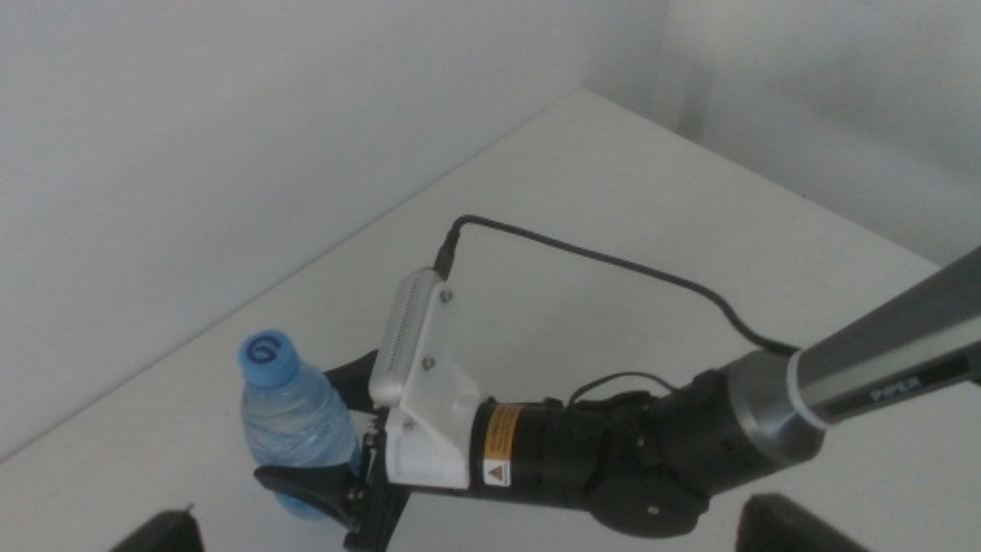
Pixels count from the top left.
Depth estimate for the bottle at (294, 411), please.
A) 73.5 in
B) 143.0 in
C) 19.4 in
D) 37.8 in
C
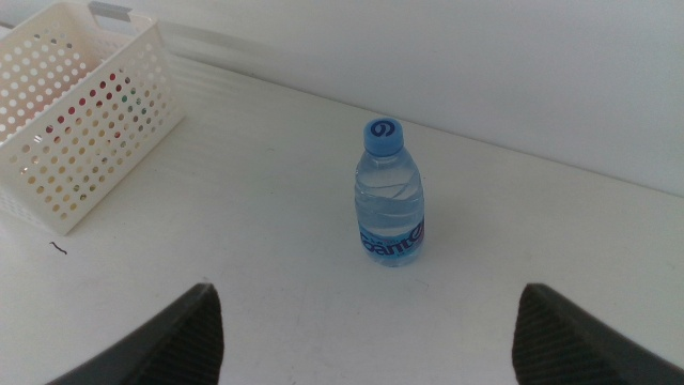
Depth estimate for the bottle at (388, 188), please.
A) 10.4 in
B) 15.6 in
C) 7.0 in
B
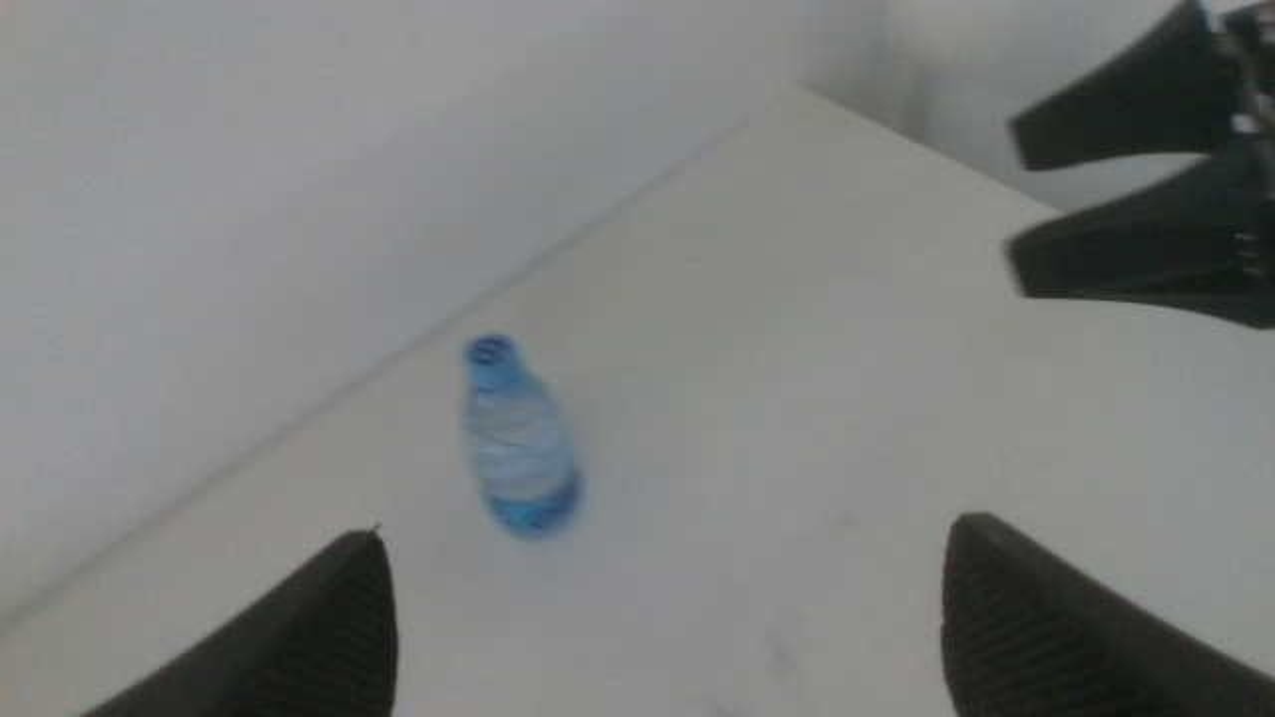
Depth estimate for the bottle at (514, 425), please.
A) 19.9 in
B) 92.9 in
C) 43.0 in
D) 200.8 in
A
